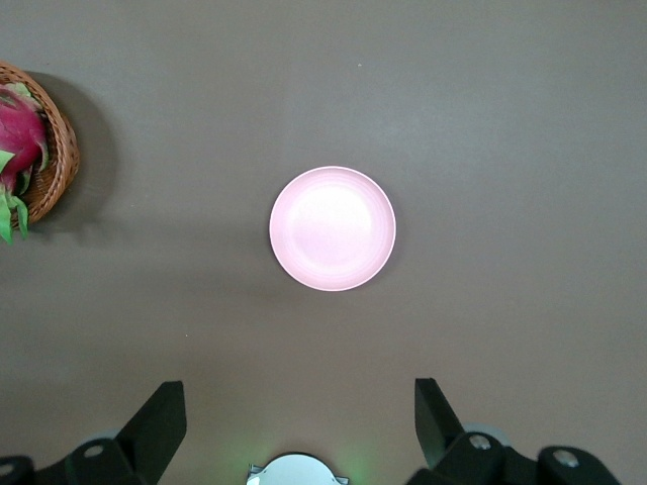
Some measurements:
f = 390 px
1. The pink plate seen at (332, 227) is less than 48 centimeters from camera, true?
No.
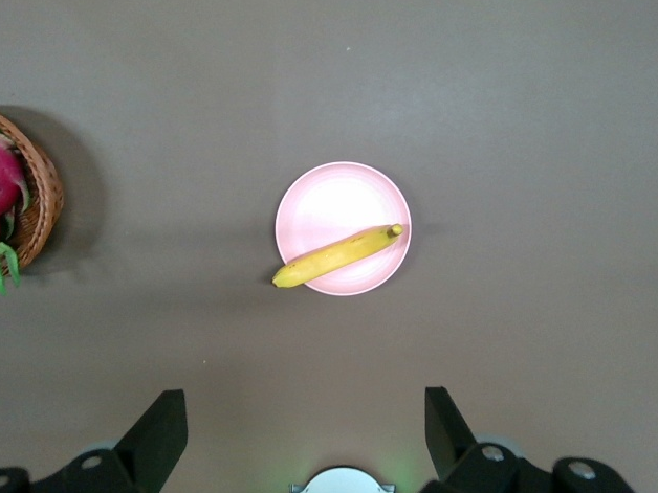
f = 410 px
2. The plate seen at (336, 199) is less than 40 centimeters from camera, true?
No.
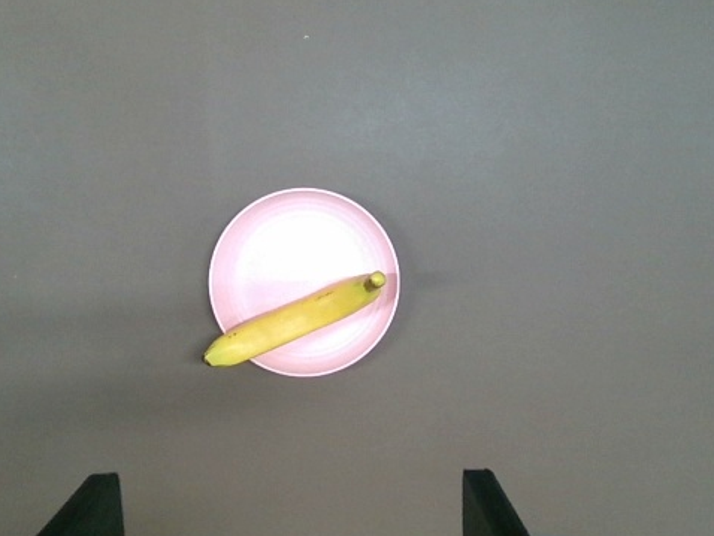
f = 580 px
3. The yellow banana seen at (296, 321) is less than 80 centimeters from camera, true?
Yes.
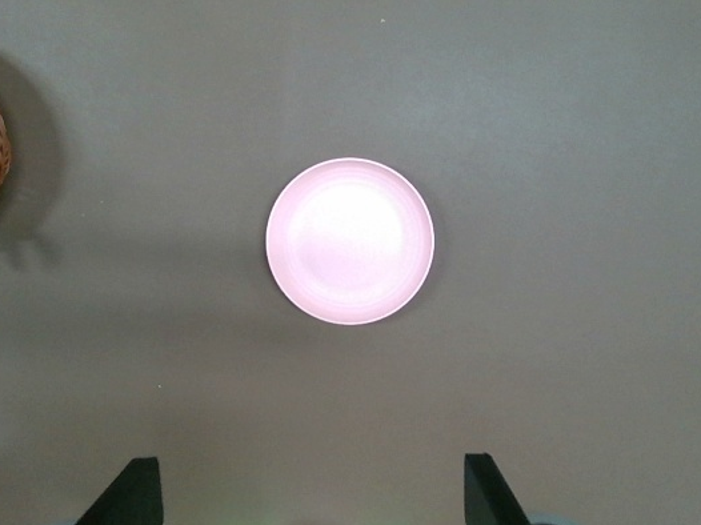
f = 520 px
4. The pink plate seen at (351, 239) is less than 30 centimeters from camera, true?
No.
